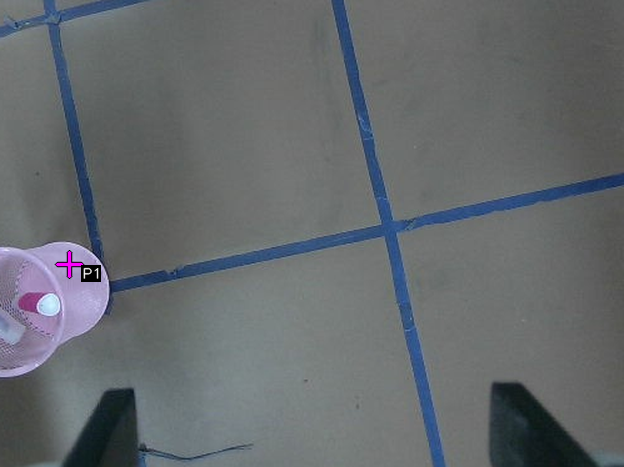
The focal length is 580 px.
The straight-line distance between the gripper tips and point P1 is 329 mm.
